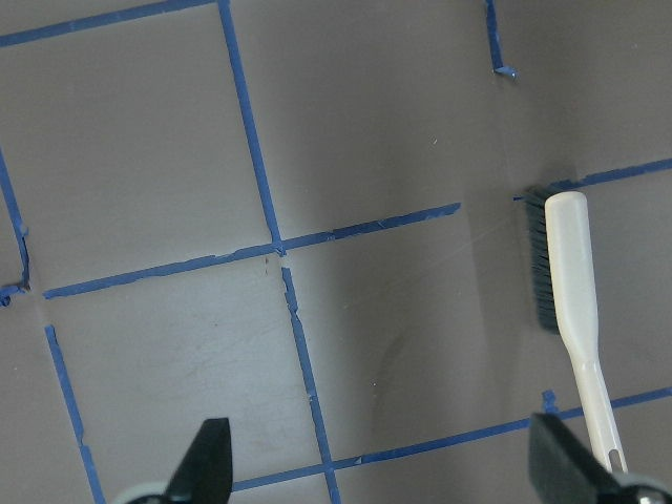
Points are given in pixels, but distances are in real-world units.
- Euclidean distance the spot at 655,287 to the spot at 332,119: 14.7 inches
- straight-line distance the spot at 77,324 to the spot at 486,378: 16.5 inches
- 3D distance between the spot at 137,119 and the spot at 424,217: 11.5 inches
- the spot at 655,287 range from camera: 19.7 inches
